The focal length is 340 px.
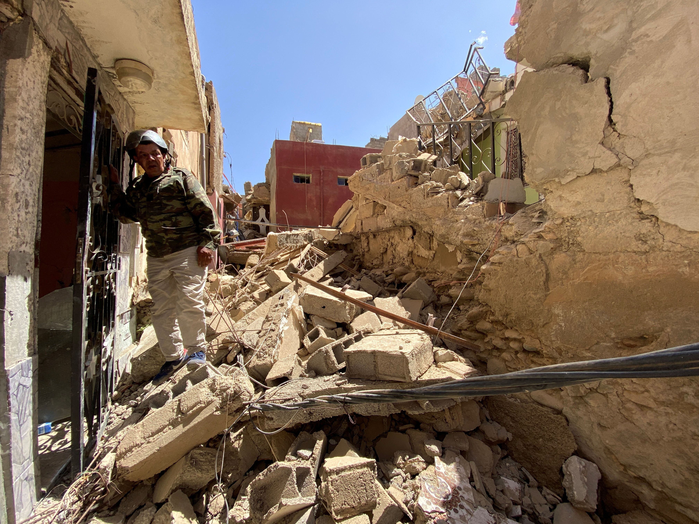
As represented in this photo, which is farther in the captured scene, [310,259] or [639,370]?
[310,259]

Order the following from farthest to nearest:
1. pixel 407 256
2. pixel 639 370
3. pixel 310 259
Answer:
pixel 310 259 → pixel 407 256 → pixel 639 370

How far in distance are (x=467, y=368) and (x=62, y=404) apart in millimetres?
3317

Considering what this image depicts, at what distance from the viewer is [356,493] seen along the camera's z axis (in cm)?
206

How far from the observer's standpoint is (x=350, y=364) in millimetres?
2752

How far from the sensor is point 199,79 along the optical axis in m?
3.20

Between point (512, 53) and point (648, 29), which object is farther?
point (512, 53)

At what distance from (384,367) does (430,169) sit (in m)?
3.35

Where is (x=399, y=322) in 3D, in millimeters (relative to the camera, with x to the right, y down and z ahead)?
(527, 642, 3549)

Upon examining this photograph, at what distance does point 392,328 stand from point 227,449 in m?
1.81

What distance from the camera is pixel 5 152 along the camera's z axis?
165 centimetres

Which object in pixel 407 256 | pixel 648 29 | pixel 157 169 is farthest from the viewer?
pixel 407 256

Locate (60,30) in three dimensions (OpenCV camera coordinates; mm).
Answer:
(-1805, -1444, 2104)

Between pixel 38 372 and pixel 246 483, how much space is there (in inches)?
62.6

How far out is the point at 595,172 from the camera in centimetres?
232

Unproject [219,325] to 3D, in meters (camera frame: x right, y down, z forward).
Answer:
(-1.45, 0.70, 3.76)

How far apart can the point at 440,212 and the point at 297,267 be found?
2648 mm

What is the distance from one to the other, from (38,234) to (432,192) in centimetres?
390

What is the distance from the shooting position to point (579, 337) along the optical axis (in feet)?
7.94

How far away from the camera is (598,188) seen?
7.63 feet

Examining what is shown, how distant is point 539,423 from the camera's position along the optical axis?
2594mm

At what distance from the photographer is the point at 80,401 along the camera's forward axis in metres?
2.02
